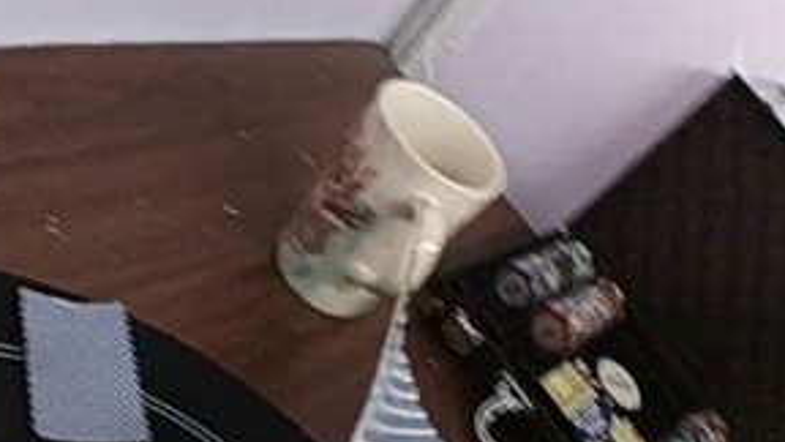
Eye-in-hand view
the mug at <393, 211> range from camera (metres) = 0.531
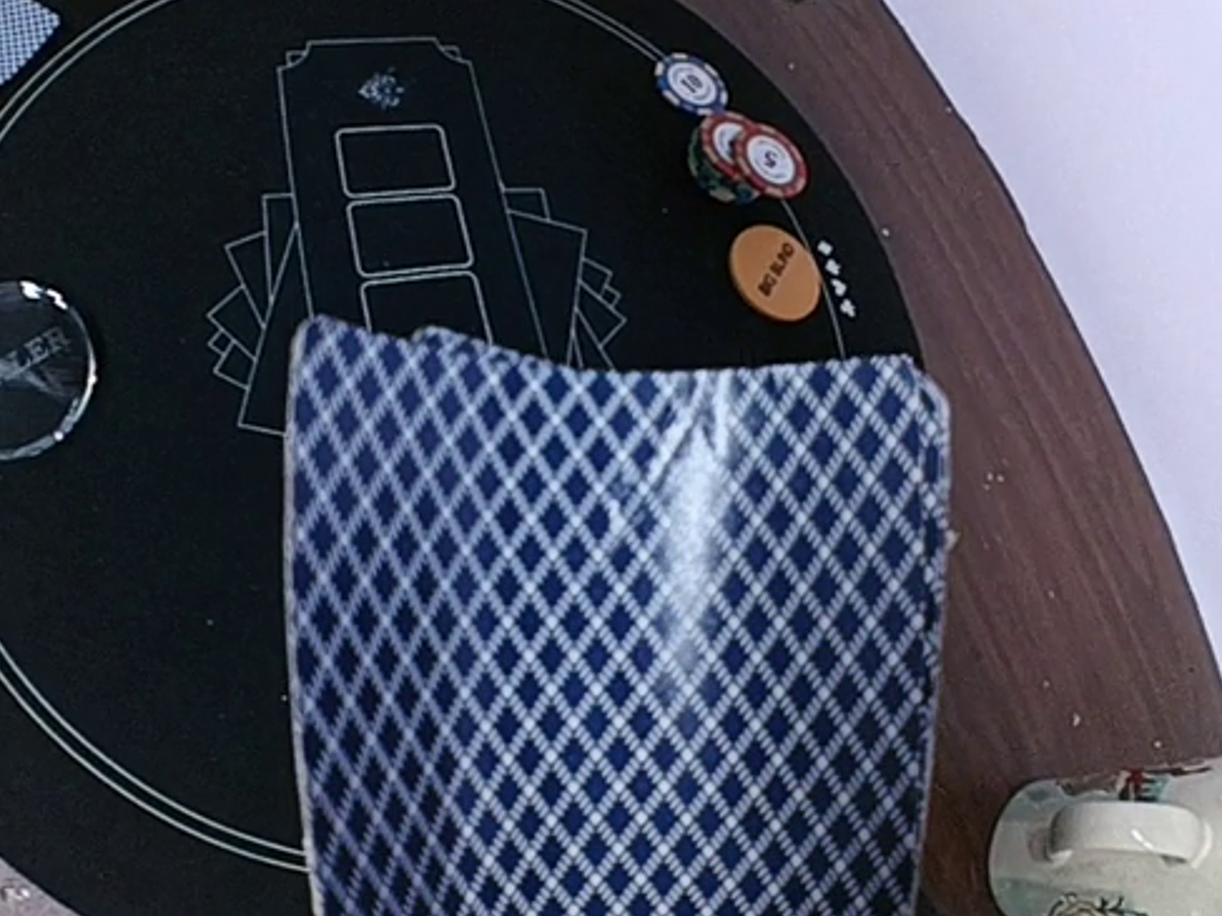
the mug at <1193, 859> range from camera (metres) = 0.231
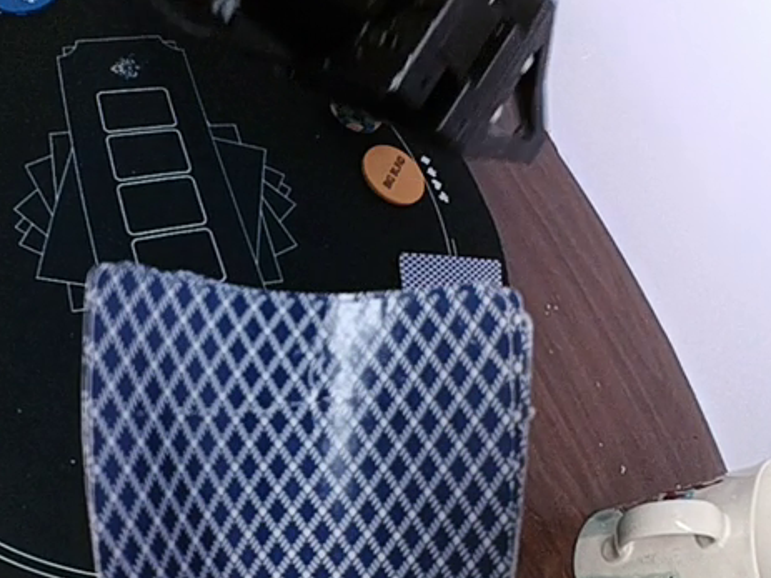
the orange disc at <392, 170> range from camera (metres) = 0.377
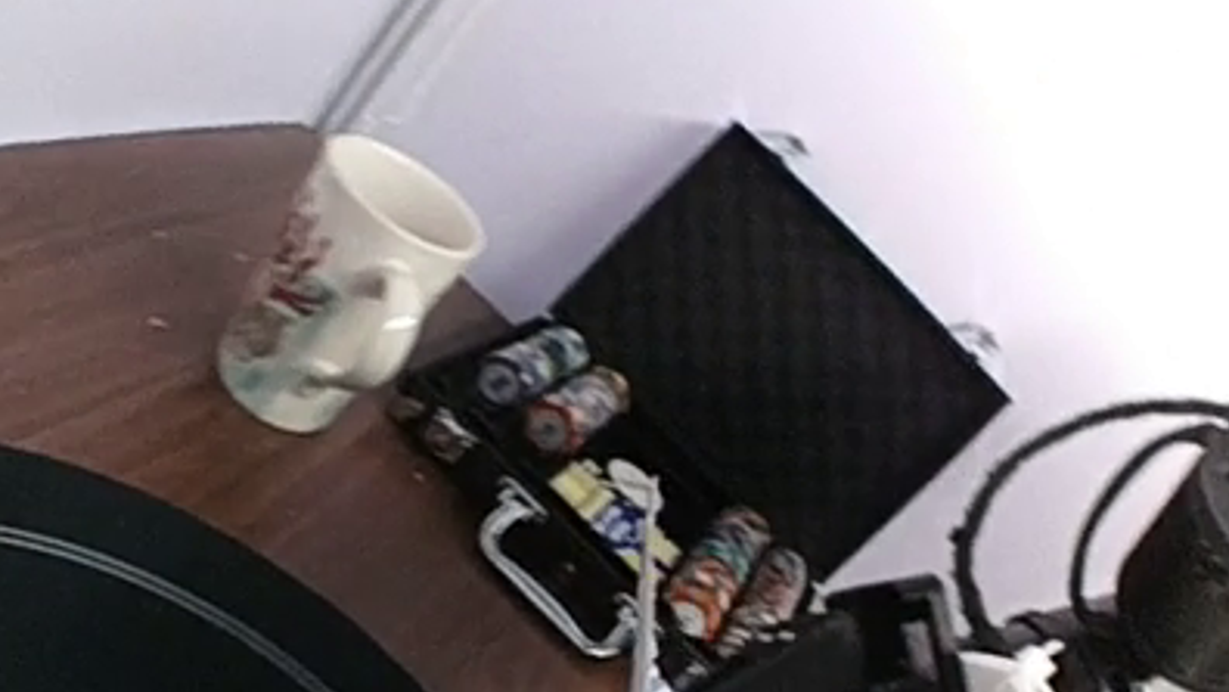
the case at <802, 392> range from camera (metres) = 0.768
